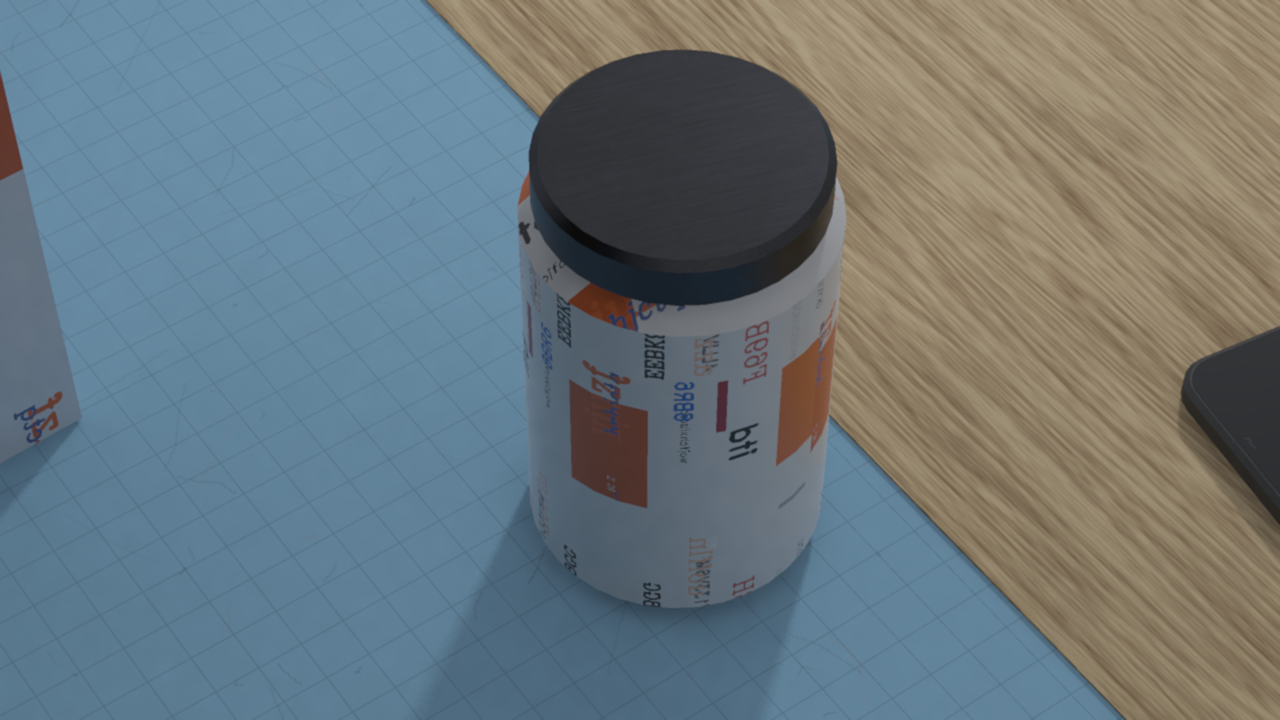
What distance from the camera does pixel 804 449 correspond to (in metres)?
0.69

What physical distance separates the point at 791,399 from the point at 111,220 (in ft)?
0.78

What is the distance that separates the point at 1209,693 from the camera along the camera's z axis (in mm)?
706

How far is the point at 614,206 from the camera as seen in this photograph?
24.93 inches

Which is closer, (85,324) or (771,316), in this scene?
(771,316)

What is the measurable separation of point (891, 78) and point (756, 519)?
0.20 meters

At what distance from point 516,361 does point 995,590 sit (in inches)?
5.73

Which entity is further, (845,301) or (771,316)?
(845,301)

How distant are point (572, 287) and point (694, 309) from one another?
0.094 feet

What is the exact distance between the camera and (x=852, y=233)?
805mm

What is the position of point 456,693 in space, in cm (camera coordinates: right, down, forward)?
(-4.6, 8.3, 70.7)

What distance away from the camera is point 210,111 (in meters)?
0.84

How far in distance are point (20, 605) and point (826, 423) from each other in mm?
210

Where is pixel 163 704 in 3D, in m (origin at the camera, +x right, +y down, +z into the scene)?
(-0.118, 0.085, 0.705)

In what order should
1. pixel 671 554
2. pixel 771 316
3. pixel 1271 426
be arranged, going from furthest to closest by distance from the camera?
pixel 1271 426, pixel 671 554, pixel 771 316

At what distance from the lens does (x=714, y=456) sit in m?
0.67

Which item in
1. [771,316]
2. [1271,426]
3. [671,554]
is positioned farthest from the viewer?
[1271,426]

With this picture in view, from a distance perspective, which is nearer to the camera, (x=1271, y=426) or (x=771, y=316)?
(x=771, y=316)

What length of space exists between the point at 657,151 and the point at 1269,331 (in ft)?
0.70

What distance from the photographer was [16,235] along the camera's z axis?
70.1 cm

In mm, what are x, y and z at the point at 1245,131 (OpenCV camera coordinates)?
(177, -67, 831)

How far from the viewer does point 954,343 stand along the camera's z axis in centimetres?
77.9

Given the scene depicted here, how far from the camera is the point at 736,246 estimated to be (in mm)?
626
